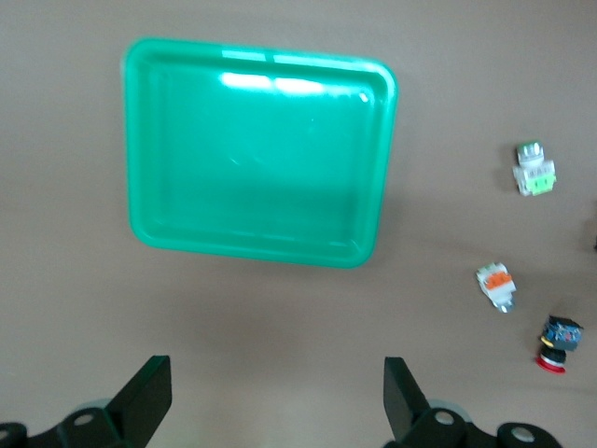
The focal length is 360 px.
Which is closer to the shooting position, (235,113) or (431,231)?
(235,113)

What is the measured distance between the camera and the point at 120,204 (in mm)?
511

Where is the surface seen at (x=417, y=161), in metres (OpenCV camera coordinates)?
(0.153, -0.088, 0.475)

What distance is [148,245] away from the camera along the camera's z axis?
52.6 cm

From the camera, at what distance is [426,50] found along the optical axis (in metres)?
0.44

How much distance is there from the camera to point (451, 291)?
1.720 ft

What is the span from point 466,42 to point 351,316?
39.4 centimetres

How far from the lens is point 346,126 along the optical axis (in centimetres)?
46.7

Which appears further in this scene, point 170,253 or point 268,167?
point 170,253

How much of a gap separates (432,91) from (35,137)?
1.741 ft

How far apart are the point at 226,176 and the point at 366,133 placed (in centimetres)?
19.5

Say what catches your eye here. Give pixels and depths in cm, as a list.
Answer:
- green tray [262,56]: 42.2 cm

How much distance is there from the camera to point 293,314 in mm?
546

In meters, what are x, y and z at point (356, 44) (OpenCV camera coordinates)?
(0.068, -0.224, 0.439)

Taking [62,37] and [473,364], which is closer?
[62,37]

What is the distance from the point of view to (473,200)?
0.49 m

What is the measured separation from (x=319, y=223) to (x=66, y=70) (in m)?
0.39

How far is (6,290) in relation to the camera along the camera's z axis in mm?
559
